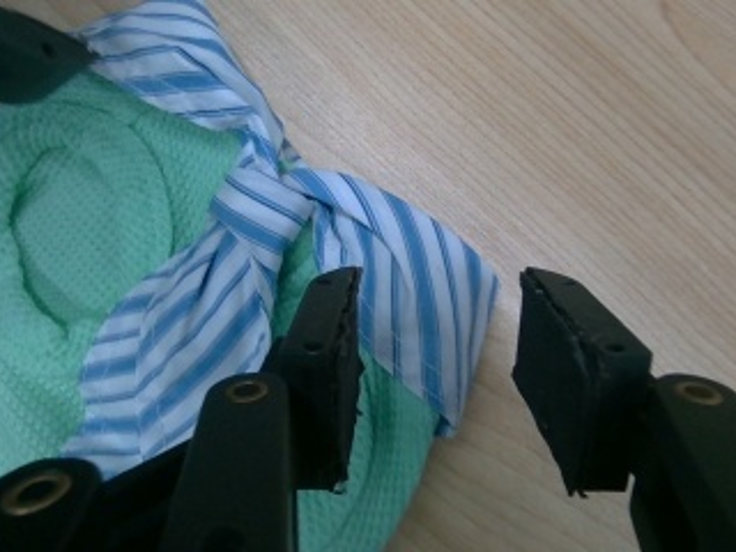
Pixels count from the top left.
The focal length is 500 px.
Range to the point at column 274, row 194?
Answer: Estimated at 4.8 inches.
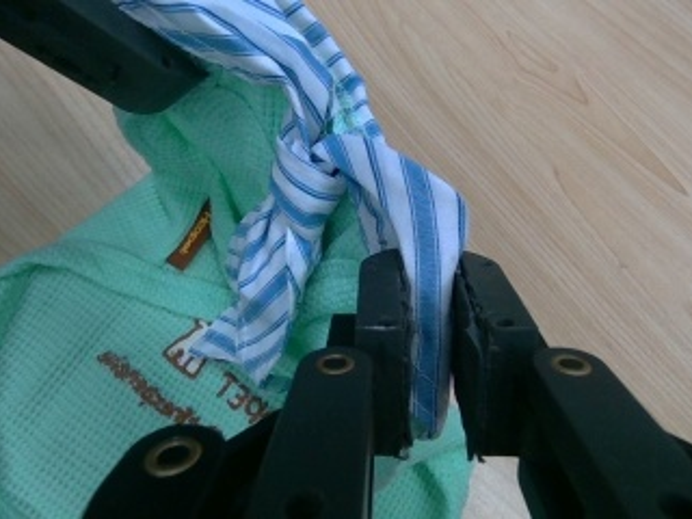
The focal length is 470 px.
Range to the point at column 593, row 264?
Answer: Estimated at 8.4 inches.
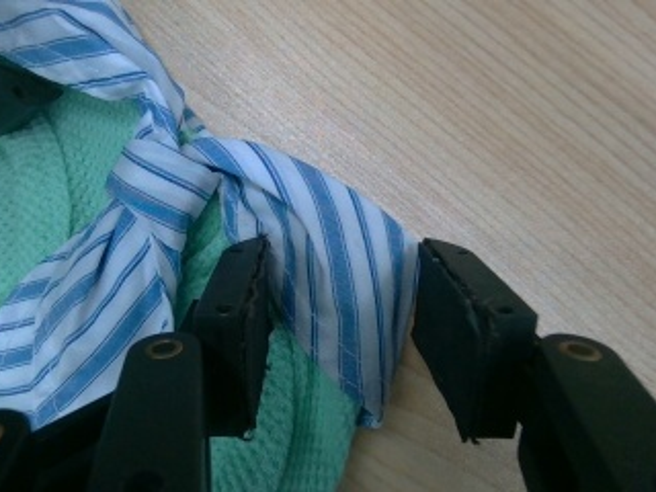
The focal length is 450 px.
Range to the point at column 283, row 263?
Answer: Estimated at 3.5 inches.
